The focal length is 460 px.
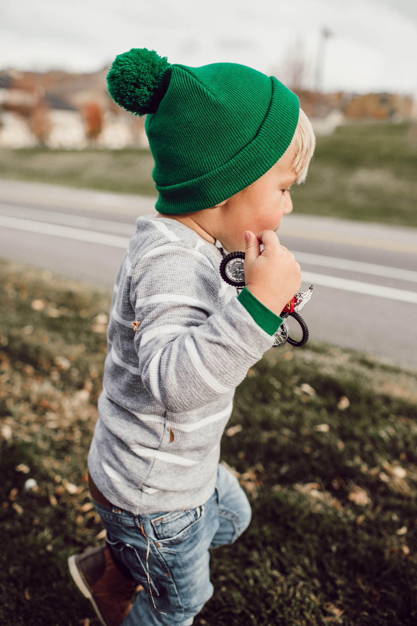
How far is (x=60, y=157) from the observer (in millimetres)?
27672

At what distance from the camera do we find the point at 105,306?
498cm

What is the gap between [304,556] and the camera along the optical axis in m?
2.15

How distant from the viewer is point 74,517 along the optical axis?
7.86 ft

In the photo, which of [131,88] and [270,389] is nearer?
[131,88]

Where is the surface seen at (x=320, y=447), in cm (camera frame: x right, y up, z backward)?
(70, -84, -286)

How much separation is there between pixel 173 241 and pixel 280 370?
8.58ft

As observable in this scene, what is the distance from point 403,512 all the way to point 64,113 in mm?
67400

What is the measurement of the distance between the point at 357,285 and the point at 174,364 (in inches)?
267

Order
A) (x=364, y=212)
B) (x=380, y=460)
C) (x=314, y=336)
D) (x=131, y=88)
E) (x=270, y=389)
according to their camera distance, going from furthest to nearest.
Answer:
(x=364, y=212) > (x=314, y=336) > (x=270, y=389) > (x=380, y=460) > (x=131, y=88)

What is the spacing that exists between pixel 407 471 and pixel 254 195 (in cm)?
208

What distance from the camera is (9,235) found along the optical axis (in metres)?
10.2

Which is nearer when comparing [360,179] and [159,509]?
[159,509]

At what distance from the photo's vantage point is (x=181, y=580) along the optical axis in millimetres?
1494

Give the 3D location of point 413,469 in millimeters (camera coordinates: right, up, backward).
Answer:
(1208, -926, -2701)

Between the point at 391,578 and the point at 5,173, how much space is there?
2741 centimetres

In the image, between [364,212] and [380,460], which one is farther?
[364,212]

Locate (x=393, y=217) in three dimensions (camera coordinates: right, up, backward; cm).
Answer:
(607, 314, -1498)

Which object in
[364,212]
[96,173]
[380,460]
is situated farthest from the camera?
[96,173]

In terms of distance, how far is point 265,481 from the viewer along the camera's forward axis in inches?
103

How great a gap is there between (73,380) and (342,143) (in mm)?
22020

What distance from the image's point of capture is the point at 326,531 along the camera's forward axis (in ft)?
7.48

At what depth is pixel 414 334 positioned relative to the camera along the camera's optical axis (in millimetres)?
5594
